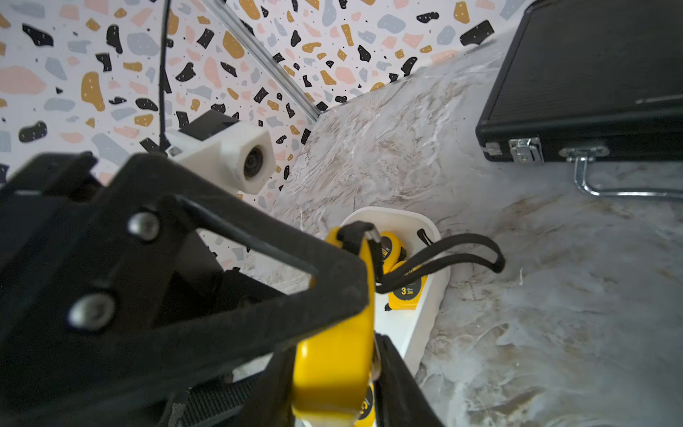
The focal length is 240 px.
### The spot at (443, 86) and the spot at (572, 348): which one is nearer to the camera?
The spot at (572, 348)

### The spot at (567, 331) and the spot at (567, 148): which one is nearer to the camera?
The spot at (567, 331)

### The spot at (461, 215) and the spot at (329, 118): which one is nearer to the camera?
The spot at (461, 215)

### What's the depth to the spot at (272, 24)?
64.8 cm

### What's the 3D distance the spot at (461, 215) to the spot at (567, 331)?
14.9 cm

### How far is the spot at (443, 86) located from the spot at (329, 118)?
37.2 cm

